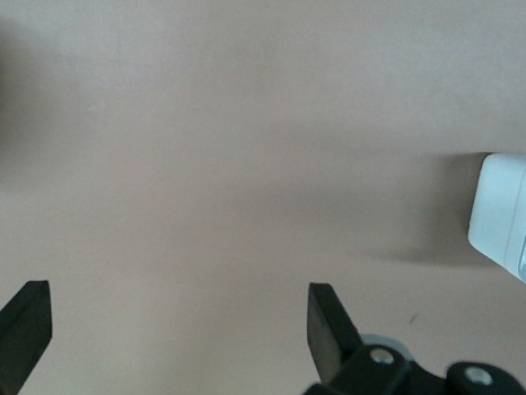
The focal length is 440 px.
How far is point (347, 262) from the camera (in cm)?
64.5
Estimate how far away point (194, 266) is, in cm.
64.6
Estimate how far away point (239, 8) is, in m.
0.586
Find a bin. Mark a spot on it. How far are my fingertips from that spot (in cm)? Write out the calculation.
Where the fingertips would meet: pixel (179, 311), depth ≈ 16.4 cm
Bin: pixel (502, 221), depth ≈ 55.2 cm
Ahead = object depth - fingertip depth = 55.2 - 16.4 = 38.8 cm
Right of the fingertips ≈ 38.7 cm
Down from the fingertips ≈ 3.4 cm
Total distance = sqrt(ahead^2 + right^2 + down^2) = sqrt(38.8^2 + 38.7^2 + 3.4^2) = 54.9 cm
